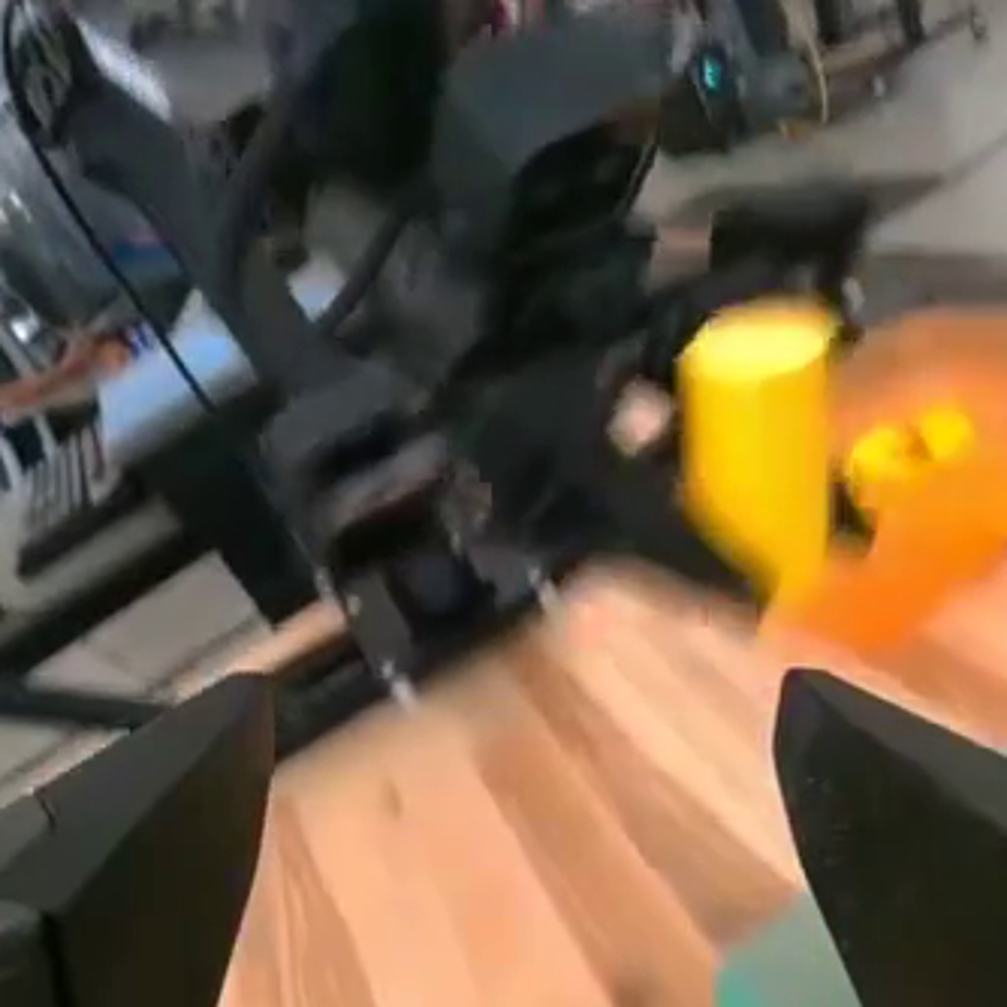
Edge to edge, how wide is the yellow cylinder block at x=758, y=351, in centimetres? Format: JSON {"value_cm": 3.4}
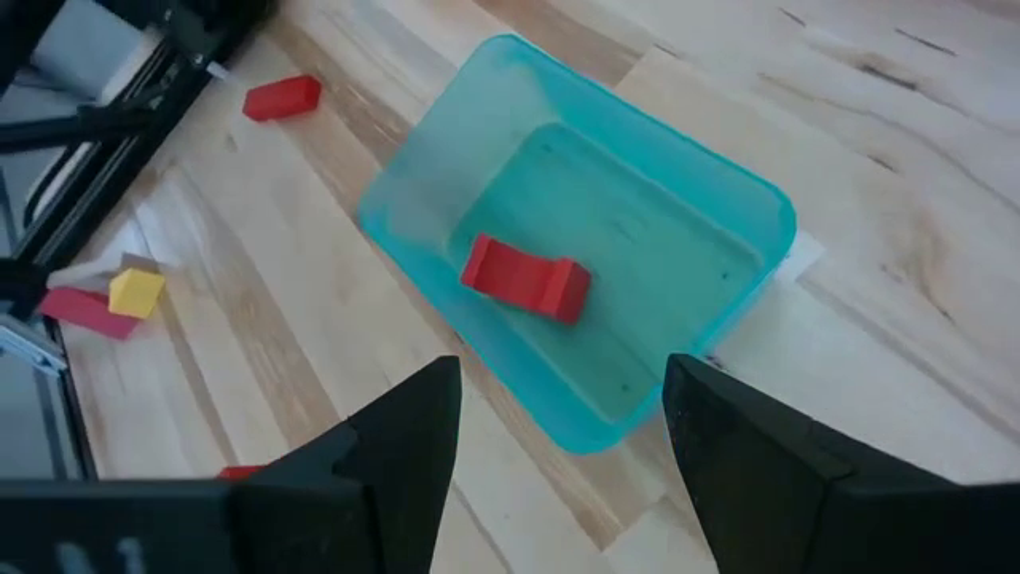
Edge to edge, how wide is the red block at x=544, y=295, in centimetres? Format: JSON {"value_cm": 2.8}
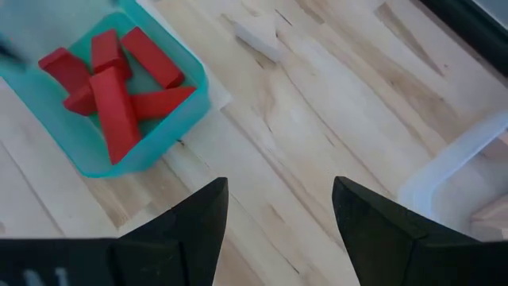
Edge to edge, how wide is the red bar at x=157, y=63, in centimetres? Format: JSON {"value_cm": 2.5}
